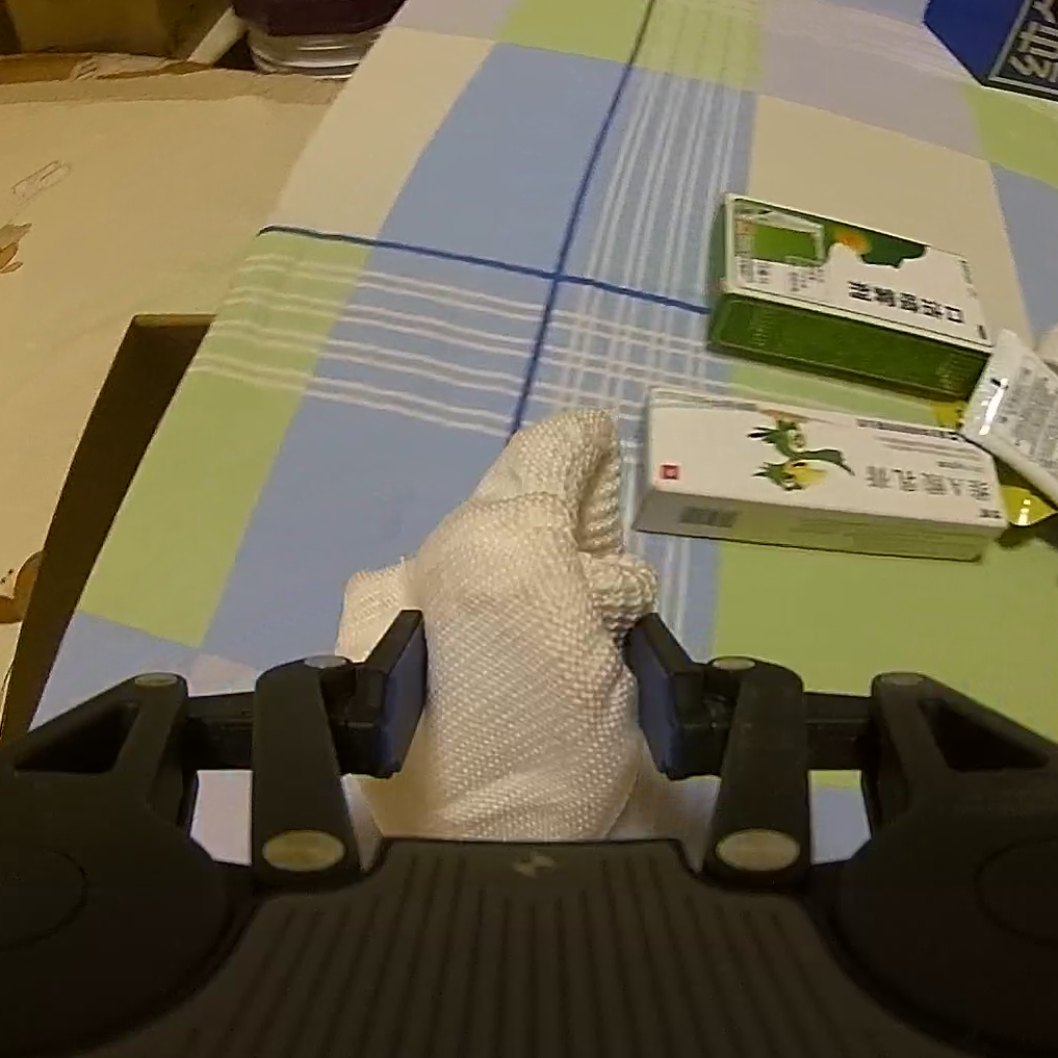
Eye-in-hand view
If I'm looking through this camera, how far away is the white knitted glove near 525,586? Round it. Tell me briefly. I'd say 13 centimeters.
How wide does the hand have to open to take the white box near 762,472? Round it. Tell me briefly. Looks like 5 centimeters.
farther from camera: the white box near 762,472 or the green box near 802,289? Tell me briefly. The green box is farther.
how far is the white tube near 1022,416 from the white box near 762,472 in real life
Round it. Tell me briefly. Close to 11 centimeters.
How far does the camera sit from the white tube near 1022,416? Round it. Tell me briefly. I'd say 24 centimeters.
